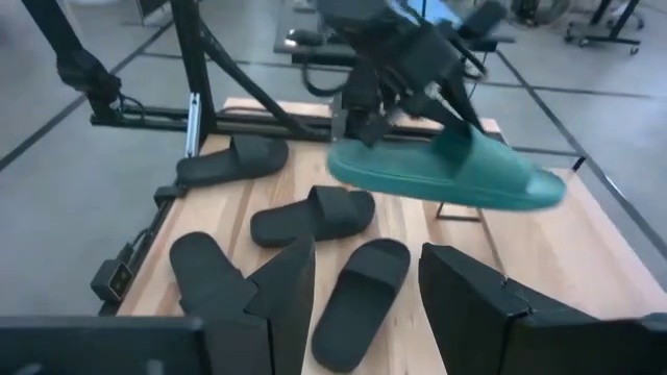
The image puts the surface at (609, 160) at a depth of 8 feet.
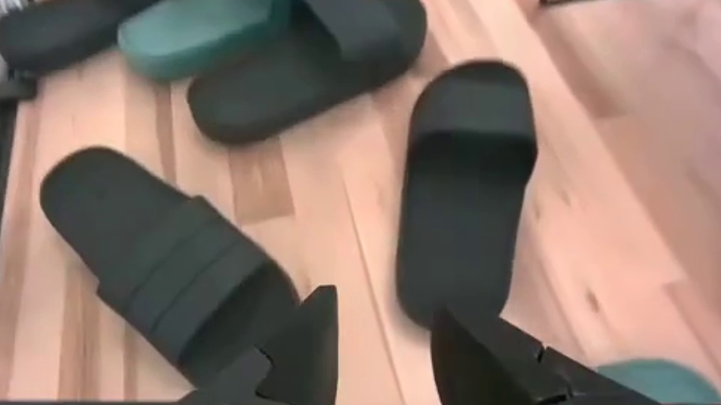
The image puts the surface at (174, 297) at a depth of 1 foot.
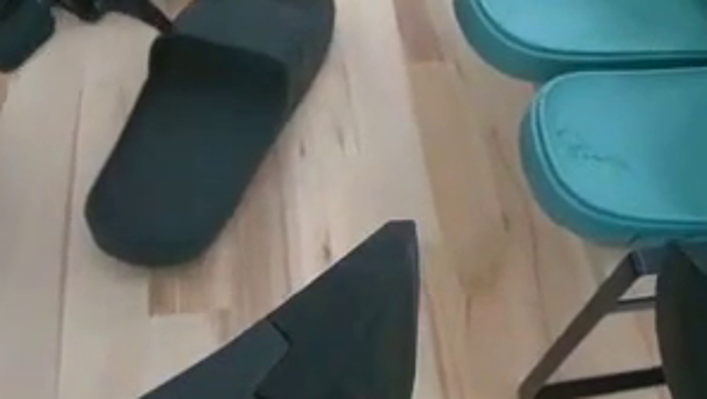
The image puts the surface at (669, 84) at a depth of 1 foot.
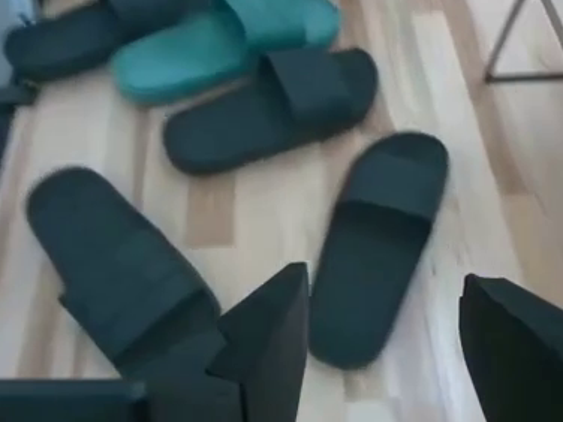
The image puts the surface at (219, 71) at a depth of 2 feet.
